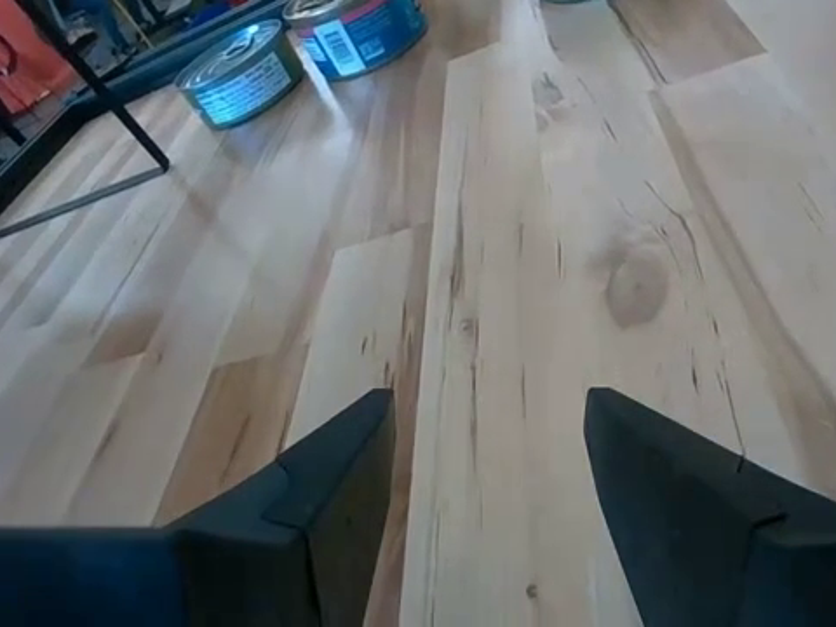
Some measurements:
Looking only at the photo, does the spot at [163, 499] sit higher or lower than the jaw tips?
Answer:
The spot at [163, 499] is lower in the photo.
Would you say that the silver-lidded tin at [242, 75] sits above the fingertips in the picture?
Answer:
Yes.
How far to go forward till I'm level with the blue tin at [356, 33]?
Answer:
I'd say 10.7 inches.
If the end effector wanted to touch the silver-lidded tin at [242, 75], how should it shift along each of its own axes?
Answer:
It needs 5.6 inches left, 3.1 inches up and 11.8 inches forward.
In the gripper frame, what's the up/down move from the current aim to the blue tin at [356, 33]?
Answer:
Shift 3.9 inches up to line up.
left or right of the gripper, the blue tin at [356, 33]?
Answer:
For the blue tin at [356, 33], it's left.
